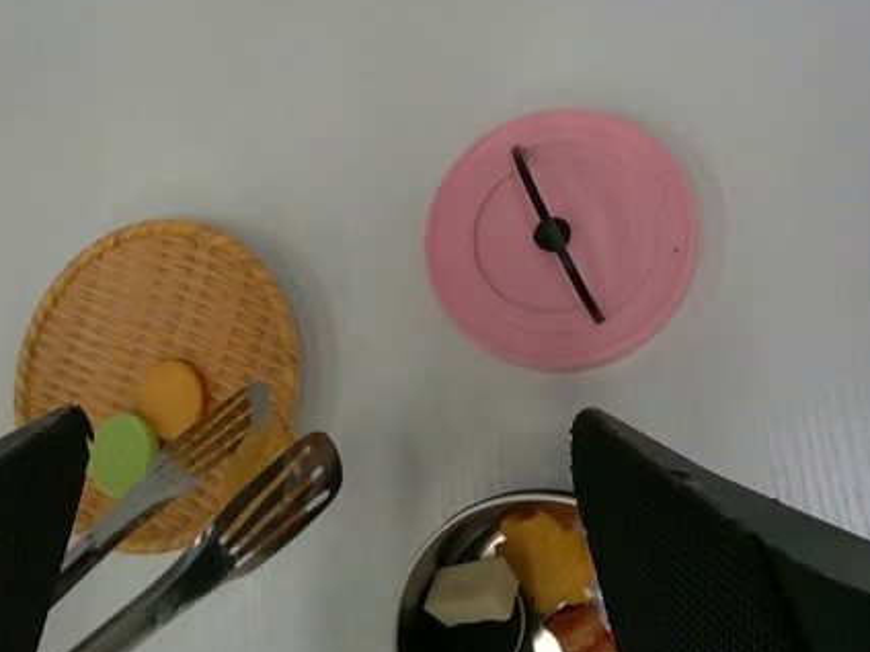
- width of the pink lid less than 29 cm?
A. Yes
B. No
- A.
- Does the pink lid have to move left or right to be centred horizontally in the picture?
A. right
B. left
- B.
